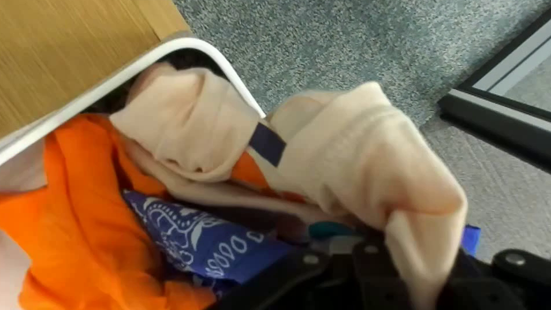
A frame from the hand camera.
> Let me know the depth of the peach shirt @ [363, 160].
13.9 centimetres
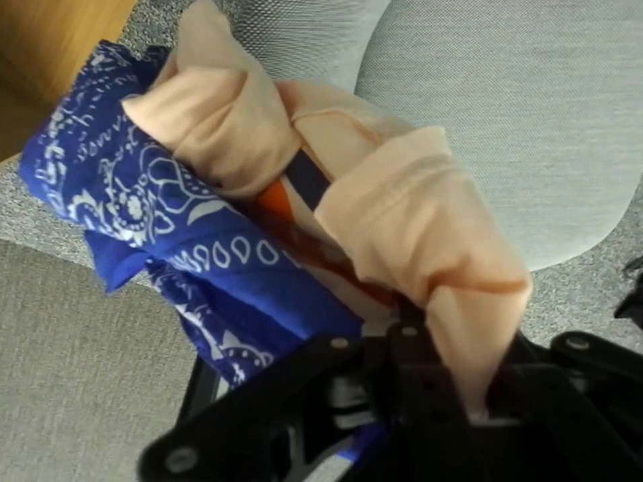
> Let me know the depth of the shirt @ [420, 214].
13.9 centimetres
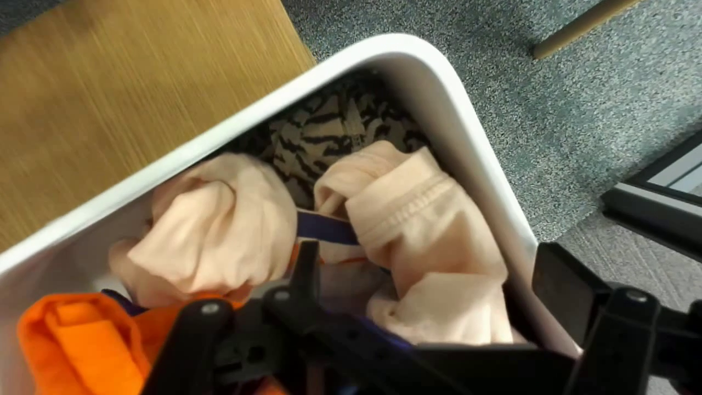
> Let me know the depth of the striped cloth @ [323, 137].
19.3 centimetres
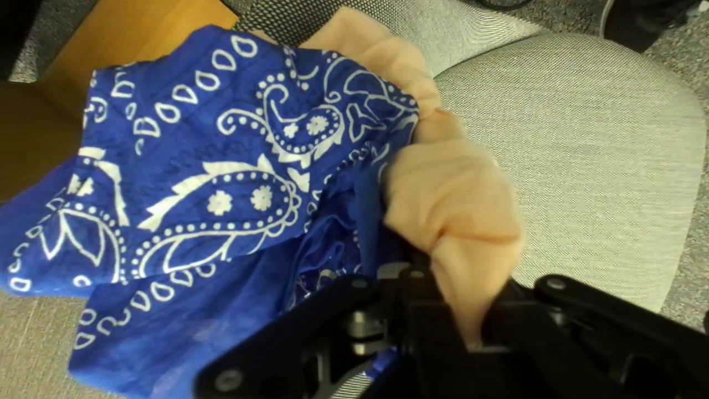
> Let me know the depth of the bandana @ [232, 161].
16.0 centimetres
